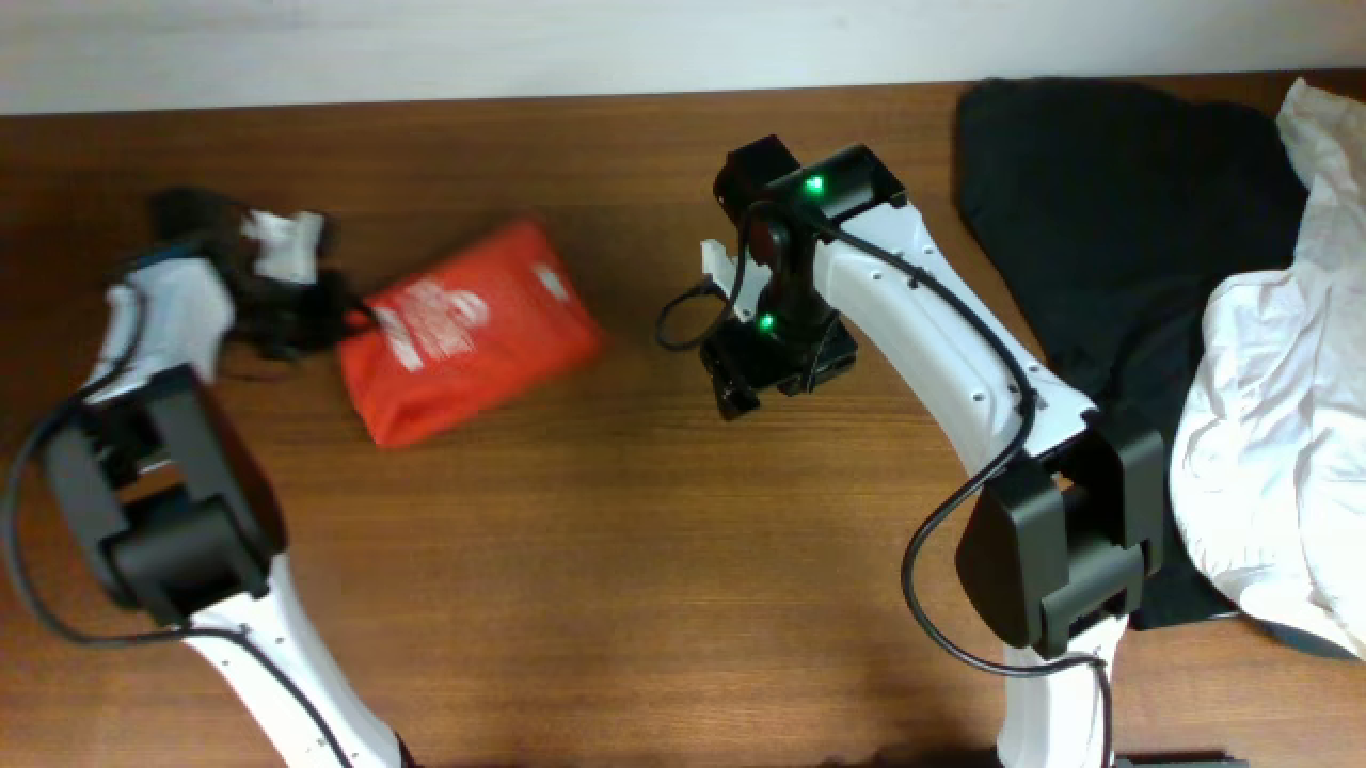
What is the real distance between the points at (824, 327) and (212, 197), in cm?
52.9
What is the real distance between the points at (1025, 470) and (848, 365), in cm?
30.2
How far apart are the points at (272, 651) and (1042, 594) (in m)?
0.452
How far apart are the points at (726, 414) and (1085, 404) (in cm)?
34.7
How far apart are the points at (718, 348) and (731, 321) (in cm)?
2.4
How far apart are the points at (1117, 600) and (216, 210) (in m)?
0.744
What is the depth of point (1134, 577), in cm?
52.5
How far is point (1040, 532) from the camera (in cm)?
47.7
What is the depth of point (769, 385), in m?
0.724
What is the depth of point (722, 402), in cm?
80.5
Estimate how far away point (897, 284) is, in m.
0.549
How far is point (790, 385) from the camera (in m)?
0.743
